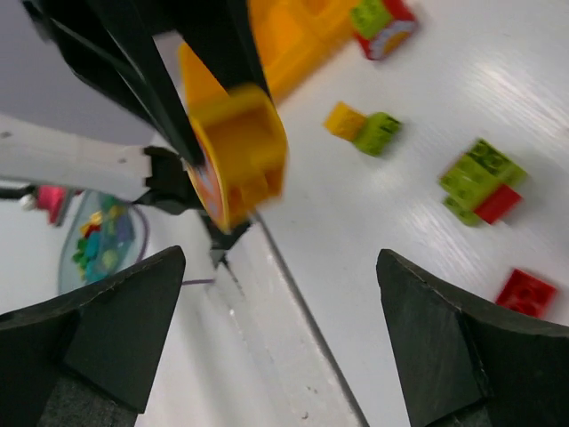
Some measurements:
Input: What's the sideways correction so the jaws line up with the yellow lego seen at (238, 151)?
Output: left 1.5 centimetres
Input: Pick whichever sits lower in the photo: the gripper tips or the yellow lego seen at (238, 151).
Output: the gripper tips
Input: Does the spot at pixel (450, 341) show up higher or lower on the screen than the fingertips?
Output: lower
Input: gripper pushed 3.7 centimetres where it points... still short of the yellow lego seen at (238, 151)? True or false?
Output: false
